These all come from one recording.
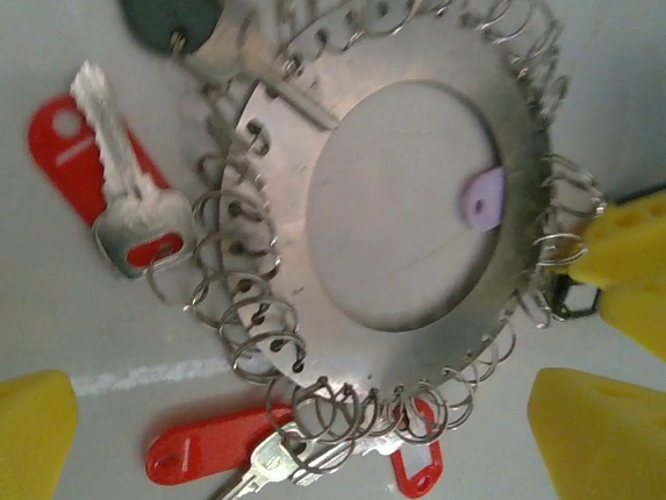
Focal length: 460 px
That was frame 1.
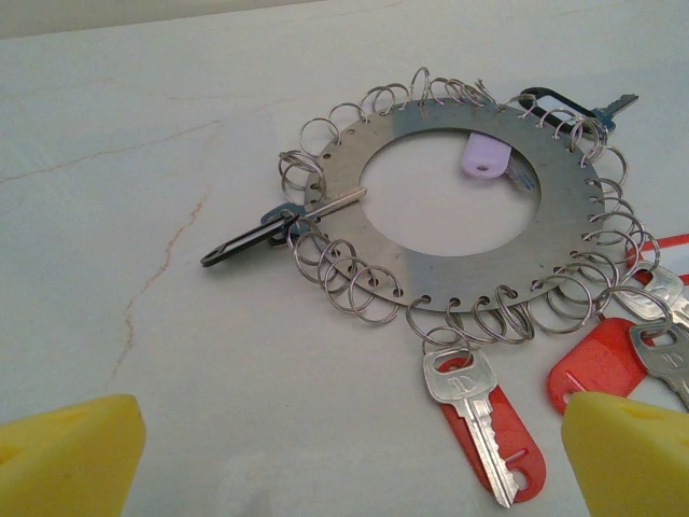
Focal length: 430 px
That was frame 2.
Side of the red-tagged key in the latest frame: right.
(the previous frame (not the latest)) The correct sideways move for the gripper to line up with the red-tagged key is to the left.
